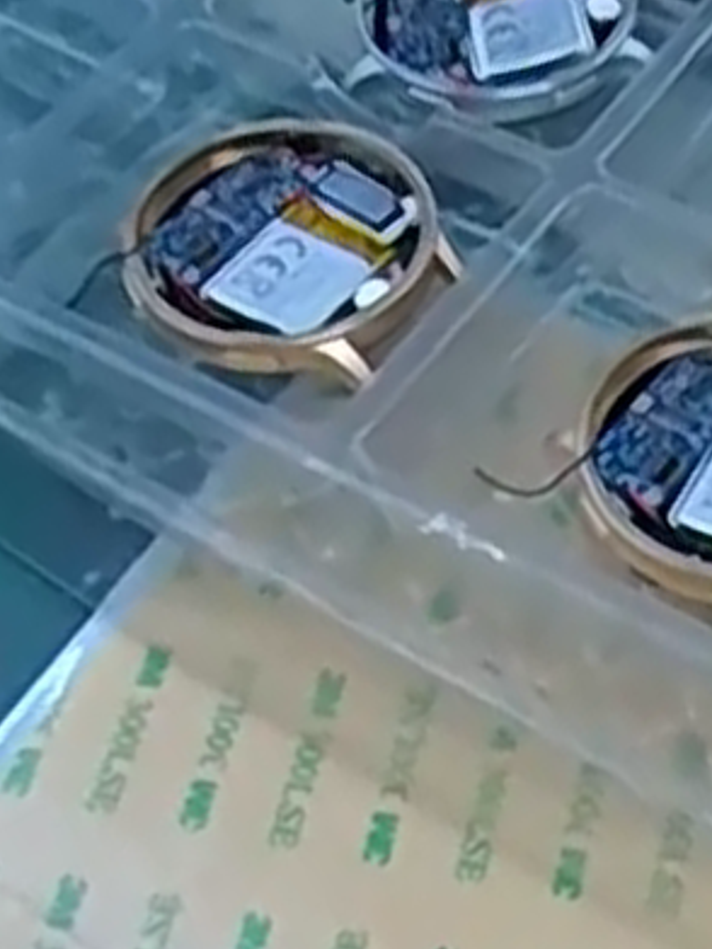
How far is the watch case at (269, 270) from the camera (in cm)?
25.4
